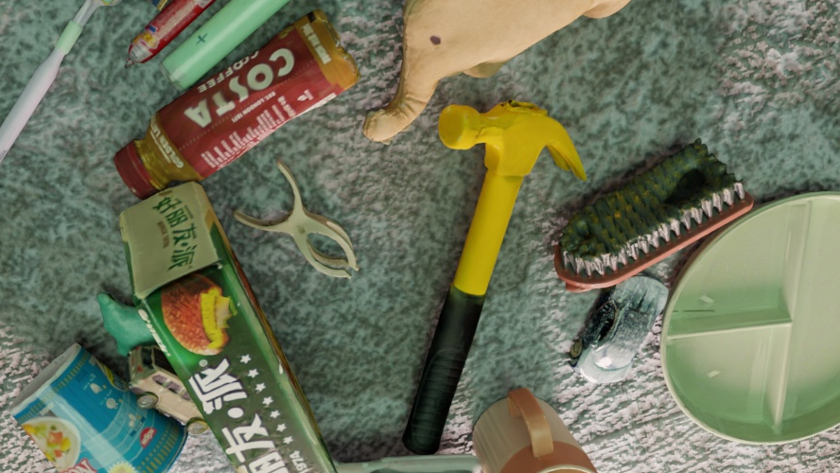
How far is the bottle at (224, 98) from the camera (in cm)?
59.5
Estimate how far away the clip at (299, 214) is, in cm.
64.6
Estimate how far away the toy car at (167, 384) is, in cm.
65.6
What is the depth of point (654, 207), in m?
0.63
